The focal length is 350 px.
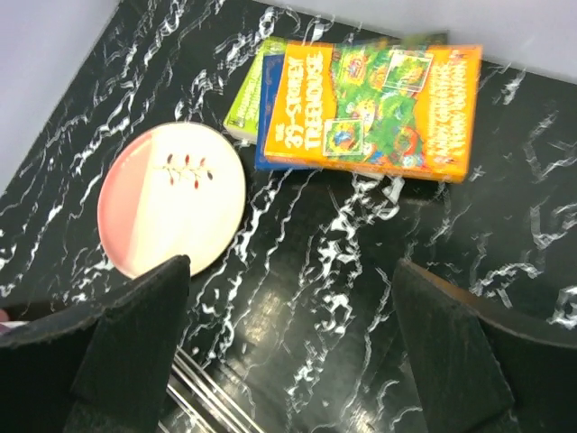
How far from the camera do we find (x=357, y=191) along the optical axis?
0.397m

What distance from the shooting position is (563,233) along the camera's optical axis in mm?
335

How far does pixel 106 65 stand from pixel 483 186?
0.558 m

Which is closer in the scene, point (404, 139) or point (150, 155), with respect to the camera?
point (404, 139)

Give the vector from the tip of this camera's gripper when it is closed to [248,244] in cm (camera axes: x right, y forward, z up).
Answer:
(-4.9, 26.6, -0.9)

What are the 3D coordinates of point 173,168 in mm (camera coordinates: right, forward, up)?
(-154, 457, 68)

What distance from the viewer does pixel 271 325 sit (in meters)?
0.386

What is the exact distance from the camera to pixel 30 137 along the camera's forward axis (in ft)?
1.803

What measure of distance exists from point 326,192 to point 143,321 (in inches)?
12.54

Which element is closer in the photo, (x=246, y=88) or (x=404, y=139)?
(x=404, y=139)

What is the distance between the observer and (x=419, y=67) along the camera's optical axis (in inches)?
13.80

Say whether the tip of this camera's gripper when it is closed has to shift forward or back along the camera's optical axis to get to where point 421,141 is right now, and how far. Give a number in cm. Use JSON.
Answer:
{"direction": "forward", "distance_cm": 18.4}

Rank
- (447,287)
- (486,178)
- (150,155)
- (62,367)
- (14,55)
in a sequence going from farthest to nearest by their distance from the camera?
1. (14,55)
2. (150,155)
3. (486,178)
4. (447,287)
5. (62,367)

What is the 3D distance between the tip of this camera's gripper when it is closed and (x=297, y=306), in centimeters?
24.6

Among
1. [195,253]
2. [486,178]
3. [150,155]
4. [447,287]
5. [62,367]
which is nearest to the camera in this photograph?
[62,367]

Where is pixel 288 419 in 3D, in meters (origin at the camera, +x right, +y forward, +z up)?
(-0.004, 0.360, -0.205)

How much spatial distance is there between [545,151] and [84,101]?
2.025ft

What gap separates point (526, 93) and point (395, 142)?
16.7 cm

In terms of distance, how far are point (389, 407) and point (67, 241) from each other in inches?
18.02

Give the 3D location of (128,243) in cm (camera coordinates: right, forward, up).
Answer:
(-20.8, 44.8, -2.9)

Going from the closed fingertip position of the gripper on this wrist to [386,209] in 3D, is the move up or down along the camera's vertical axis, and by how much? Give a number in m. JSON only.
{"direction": "up", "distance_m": 0.031}

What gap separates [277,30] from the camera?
47.6cm

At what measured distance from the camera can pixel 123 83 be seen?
1.724 ft

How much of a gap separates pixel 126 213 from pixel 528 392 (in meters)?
0.475

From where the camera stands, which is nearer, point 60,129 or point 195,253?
point 195,253

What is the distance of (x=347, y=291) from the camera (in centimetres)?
37.4

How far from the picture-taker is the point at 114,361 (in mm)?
88
